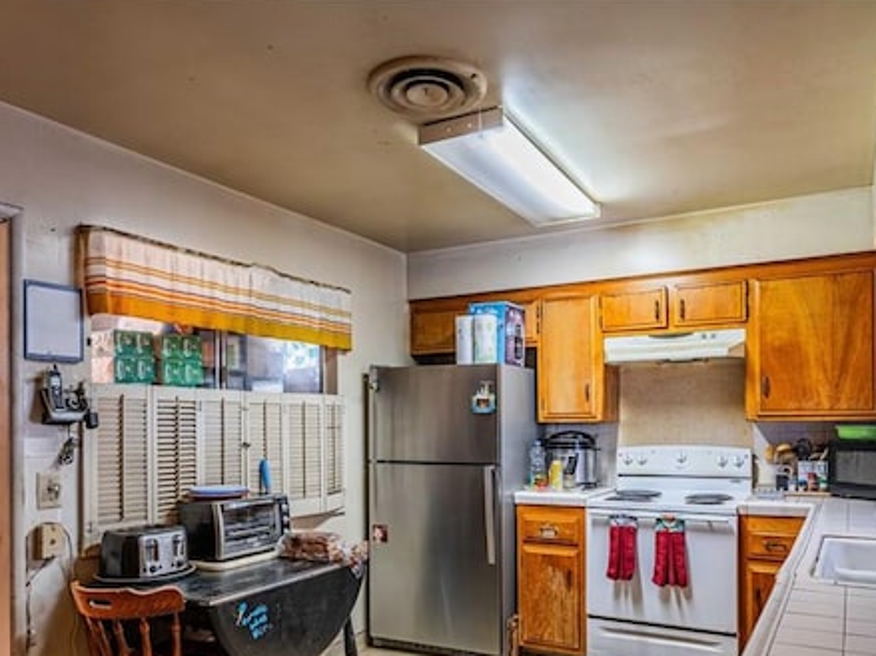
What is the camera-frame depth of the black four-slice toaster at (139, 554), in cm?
257.6
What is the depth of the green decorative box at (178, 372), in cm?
310.2
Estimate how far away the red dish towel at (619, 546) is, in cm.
361.1
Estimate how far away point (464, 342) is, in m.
4.012
